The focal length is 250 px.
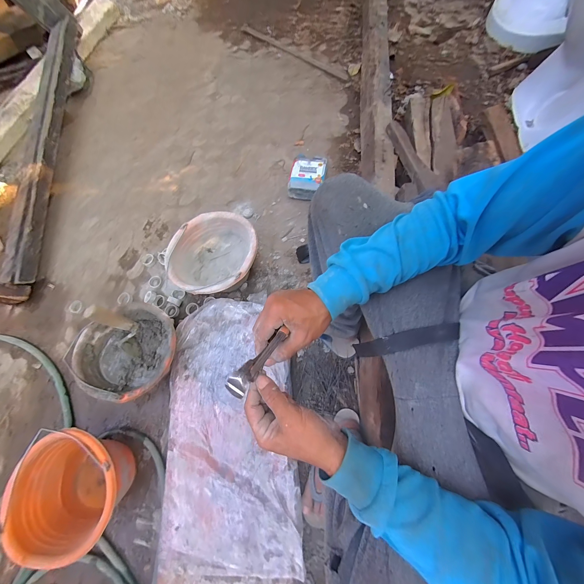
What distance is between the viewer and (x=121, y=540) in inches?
25.63

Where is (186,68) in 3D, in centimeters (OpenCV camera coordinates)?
(-48.0, -102.1, 115.9)

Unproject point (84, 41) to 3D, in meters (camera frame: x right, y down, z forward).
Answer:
(-1.040, -1.256, 1.269)

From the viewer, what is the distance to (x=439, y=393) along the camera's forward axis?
362 mm

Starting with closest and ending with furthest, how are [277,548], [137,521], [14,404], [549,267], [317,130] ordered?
1. [549,267]
2. [277,548]
3. [137,521]
4. [14,404]
5. [317,130]

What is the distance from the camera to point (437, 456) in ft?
1.108

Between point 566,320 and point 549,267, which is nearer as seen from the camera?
point 566,320

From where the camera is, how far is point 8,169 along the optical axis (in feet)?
3.492

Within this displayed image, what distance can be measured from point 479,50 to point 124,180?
1526mm

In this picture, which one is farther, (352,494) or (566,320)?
(352,494)

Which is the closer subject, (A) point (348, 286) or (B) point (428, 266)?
(A) point (348, 286)

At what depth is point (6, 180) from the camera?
1.056 m

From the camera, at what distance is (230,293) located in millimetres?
843

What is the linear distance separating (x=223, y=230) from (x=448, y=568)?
2.690ft

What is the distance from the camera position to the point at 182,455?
0.641 meters

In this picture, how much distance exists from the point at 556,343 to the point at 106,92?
166.7cm

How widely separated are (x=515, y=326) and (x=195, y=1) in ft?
6.897

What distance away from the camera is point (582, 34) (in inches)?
27.61

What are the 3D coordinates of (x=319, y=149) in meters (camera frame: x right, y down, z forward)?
(0.110, -0.569, 1.009)

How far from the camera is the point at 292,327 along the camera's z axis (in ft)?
1.034

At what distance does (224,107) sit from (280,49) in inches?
17.70

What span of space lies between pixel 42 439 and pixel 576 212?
101.1 cm

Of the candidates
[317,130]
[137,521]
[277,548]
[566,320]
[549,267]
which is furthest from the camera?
[317,130]
